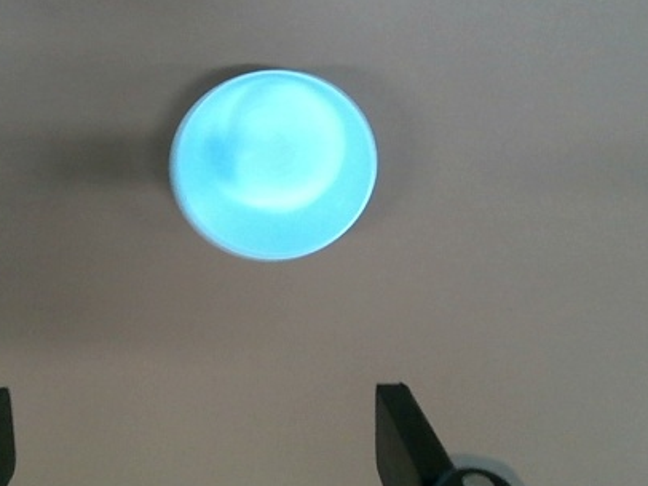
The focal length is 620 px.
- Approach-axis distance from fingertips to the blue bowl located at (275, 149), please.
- 9.8 in
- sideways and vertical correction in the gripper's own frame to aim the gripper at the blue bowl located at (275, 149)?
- right 1.6 in and up 1.8 in
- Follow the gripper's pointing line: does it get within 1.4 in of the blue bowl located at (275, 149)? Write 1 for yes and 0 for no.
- 0
